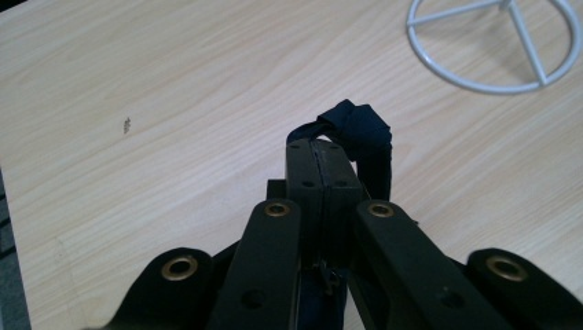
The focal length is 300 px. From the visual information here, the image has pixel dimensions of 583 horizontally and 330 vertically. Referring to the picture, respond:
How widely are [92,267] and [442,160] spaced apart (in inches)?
10.64

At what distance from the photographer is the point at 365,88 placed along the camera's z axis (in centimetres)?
25.0

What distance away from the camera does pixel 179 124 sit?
0.254 meters

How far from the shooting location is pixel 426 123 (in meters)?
0.234

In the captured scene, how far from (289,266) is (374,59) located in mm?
241

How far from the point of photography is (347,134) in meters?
0.155

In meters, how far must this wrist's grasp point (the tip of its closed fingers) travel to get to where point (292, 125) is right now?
0.137

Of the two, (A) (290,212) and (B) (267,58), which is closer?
(A) (290,212)

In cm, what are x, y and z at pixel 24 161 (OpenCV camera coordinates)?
(-23.0, -0.3, 25.5)

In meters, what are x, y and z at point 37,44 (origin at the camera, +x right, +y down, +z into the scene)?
(-0.259, -0.123, 0.303)

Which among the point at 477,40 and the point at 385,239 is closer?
the point at 385,239

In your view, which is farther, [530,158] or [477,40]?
[477,40]

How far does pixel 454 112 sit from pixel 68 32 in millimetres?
379

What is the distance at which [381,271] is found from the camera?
0.063 meters

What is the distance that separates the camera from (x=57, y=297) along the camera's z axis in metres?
0.212

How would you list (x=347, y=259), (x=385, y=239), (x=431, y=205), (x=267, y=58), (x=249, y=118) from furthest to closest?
(x=267, y=58) > (x=249, y=118) > (x=431, y=205) > (x=347, y=259) > (x=385, y=239)

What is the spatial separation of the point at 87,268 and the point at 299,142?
194 millimetres

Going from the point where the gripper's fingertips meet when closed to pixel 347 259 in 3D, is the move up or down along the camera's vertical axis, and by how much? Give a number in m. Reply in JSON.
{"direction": "down", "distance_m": 0.026}

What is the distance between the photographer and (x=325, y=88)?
0.254 m

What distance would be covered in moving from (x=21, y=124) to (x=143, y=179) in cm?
13.9

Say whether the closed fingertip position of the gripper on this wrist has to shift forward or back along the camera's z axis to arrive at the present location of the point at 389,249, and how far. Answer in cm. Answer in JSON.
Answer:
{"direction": "back", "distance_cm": 4.9}

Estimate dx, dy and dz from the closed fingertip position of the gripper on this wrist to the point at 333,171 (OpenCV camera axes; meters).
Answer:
(0.004, 0.000, -0.014)

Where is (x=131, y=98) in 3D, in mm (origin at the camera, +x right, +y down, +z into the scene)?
(-145, -61, 268)

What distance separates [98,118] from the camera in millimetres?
264

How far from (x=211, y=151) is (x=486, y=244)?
8.29 inches

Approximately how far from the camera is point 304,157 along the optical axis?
0.367ft

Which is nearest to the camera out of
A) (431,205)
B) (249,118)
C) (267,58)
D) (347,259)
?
(347,259)
